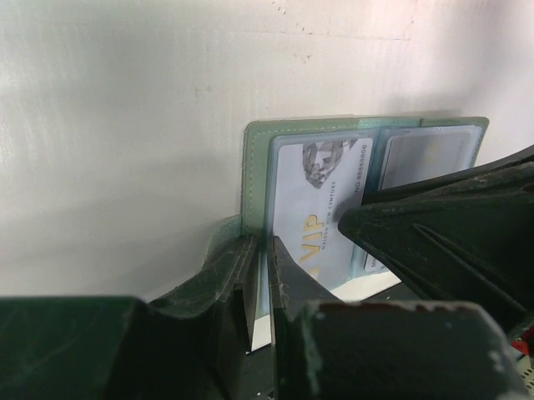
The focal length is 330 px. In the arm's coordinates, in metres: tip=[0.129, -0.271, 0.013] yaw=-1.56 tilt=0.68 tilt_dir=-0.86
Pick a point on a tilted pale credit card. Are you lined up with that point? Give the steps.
Tilted pale credit card: at (321, 200)
Spot straight below the gripper: (255, 233)
Error right in the picture ≈ 0.033 m
Error up in the picture ≈ 0.013 m
Picture right, in the arm's axes = (cos(yaw), sin(yaw)) = (cos(-1.56), sin(-1.56)) = (0.011, -1.000)
Picture up, in the arm's axes = (-sin(yaw), cos(yaw)) = (1.000, 0.011)
Move = error right × picture right + error up × picture up = 0.033 × (0.011, -1.000) + 0.013 × (1.000, 0.011) = (0.013, -0.033) m
Goal = tip + move = (0.129, -0.271) + (0.013, -0.033) = (0.142, -0.304) m
Length of the move = √(0.013² + (-0.033)²) = 0.035 m
Lined up (within 0.02 m)? 0.035 ≥ 0.02, so no
